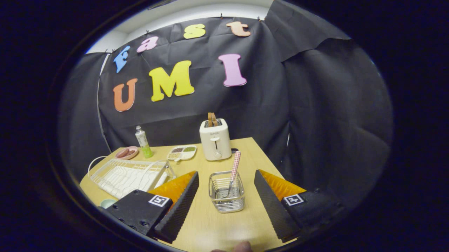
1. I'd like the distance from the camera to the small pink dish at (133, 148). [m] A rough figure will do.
0.63 metres
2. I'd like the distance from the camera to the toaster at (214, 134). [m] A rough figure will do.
0.45 metres
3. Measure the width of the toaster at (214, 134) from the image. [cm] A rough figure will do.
12 centimetres
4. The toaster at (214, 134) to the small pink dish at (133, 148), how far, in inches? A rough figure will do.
29 inches
